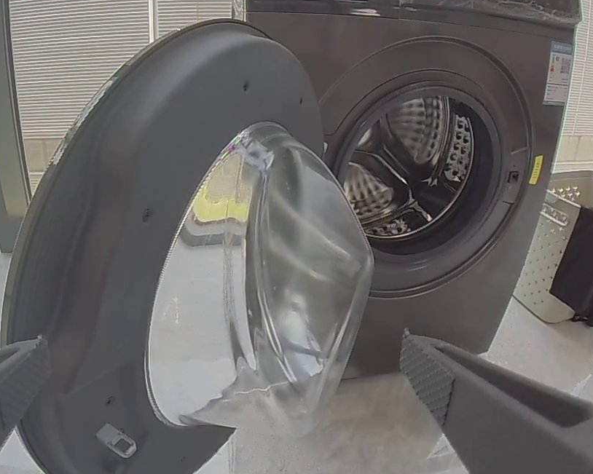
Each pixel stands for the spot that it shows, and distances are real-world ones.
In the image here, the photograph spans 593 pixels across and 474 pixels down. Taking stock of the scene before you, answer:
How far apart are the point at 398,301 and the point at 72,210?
2.155ft

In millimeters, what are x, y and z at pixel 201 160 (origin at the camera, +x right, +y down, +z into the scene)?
(-60, -48, 231)

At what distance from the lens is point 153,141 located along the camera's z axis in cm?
18.5

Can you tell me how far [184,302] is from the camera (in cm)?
24.6

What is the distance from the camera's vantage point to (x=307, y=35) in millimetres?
460

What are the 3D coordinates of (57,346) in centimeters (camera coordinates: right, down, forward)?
(-12.2, 6.4, 17.6)

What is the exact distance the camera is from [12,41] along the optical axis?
85.5 centimetres

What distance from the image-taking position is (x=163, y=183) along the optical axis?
0.203 metres

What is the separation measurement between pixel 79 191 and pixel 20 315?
7.3 centimetres

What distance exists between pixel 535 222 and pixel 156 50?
78.0 centimetres

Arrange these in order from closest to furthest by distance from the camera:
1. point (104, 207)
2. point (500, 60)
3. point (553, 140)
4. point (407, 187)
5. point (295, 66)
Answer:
point (104, 207) < point (295, 66) < point (500, 60) < point (553, 140) < point (407, 187)

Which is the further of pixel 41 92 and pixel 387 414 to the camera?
pixel 41 92

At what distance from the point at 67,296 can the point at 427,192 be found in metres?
0.843

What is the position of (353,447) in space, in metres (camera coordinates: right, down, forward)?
(0.118, 0.399, 0.703)

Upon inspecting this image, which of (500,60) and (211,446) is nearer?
(211,446)

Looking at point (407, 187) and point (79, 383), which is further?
point (407, 187)

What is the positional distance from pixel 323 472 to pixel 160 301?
0.586 meters

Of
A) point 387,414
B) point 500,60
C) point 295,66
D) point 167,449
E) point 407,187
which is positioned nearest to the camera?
point 167,449

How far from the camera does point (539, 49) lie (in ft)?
1.777

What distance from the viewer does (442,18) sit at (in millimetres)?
481

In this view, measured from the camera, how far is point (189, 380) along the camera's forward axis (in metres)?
0.270

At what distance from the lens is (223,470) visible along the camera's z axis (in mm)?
632

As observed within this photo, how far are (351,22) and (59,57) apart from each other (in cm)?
95.8
